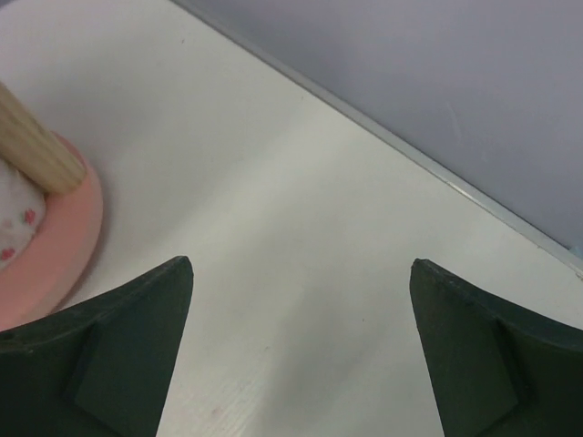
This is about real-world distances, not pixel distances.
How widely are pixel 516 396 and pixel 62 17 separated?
1.668 feet

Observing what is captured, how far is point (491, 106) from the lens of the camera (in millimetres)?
252

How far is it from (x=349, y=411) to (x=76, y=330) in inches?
7.40

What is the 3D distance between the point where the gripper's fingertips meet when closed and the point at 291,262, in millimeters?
124

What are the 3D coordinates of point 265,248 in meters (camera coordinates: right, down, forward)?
(-0.018, 0.021, 0.279)

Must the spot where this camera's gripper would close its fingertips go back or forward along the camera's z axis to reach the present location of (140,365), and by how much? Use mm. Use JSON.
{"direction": "back", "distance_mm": 45}

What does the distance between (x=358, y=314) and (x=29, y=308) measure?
20.3 cm

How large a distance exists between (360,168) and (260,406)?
17.9cm

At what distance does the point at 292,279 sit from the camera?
10.51 inches

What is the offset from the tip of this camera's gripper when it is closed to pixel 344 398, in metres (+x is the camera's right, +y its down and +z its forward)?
(0.028, 0.088, 0.081)

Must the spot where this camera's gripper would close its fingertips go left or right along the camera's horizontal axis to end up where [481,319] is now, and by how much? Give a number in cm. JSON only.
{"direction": "right", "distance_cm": 4.0}

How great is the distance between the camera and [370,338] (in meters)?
0.24

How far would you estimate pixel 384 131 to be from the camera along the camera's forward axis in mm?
327

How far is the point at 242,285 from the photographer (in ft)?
0.88

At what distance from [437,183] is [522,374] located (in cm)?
23.5

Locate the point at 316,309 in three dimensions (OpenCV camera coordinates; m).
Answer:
(0.017, 0.059, 0.256)

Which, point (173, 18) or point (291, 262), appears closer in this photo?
point (291, 262)

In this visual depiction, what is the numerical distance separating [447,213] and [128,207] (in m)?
0.24

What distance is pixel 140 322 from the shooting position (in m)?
0.10

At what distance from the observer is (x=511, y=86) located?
23.2cm

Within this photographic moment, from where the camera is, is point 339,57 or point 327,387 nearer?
point 327,387

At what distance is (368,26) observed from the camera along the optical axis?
28.8 centimetres

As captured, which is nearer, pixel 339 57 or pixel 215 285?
pixel 215 285

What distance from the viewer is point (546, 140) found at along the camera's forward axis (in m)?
0.24

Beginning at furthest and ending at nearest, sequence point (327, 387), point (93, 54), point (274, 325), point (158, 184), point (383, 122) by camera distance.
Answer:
point (93, 54) → point (383, 122) → point (158, 184) → point (274, 325) → point (327, 387)

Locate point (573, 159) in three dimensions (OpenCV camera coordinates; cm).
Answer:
(17.2, -3.6, 23.1)

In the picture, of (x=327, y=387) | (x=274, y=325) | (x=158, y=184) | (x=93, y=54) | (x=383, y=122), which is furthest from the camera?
(x=93, y=54)
